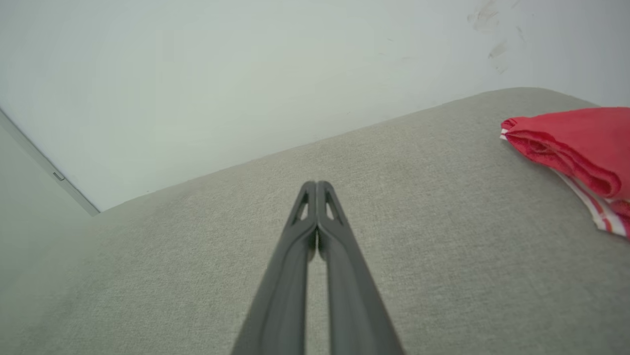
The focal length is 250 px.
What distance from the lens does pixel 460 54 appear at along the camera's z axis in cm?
55.6

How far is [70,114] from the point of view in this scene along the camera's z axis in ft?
2.320

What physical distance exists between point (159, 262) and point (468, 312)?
352mm

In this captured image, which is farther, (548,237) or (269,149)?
(269,149)

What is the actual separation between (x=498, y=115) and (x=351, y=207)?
10.53 inches

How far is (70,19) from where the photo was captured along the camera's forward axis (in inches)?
22.13

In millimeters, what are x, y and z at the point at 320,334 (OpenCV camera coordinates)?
(5, 121, 186)

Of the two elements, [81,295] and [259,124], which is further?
[259,124]

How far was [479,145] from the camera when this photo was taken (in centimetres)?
30.0

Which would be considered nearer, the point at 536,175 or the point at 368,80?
the point at 536,175

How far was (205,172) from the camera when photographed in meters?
0.783

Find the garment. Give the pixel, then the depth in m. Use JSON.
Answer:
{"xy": [578, 143], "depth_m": 0.196}

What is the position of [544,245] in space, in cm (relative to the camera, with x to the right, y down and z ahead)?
(17.8, 5.2, 18.1)

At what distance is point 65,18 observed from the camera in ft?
1.840

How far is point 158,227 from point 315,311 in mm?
338

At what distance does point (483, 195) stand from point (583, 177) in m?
0.073

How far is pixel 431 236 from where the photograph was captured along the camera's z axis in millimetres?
218

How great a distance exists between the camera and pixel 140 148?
75.4 cm
